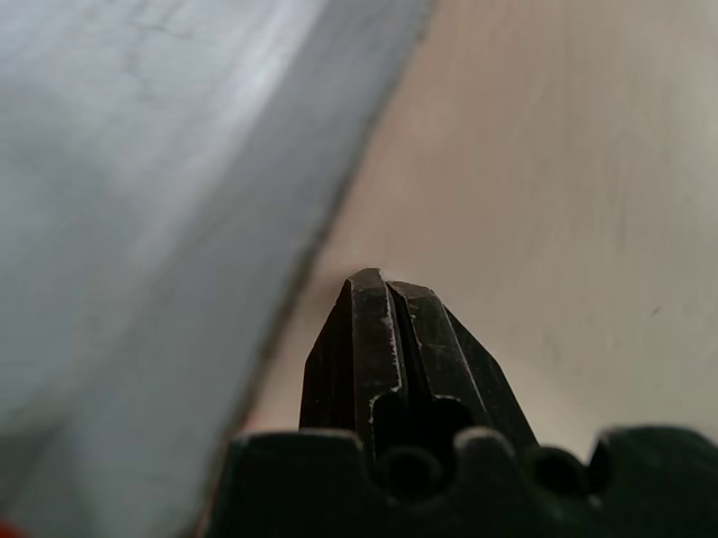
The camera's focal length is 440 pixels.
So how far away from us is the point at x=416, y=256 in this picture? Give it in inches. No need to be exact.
approximately 4 inches
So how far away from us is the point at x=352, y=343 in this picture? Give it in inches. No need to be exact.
approximately 3 inches
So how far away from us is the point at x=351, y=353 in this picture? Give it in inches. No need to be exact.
approximately 3 inches
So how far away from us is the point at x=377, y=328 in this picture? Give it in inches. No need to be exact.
approximately 3 inches
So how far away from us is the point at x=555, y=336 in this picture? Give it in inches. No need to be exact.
approximately 5 inches
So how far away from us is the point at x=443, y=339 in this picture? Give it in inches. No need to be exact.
approximately 3 inches
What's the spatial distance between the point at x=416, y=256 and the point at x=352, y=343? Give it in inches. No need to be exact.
approximately 2 inches
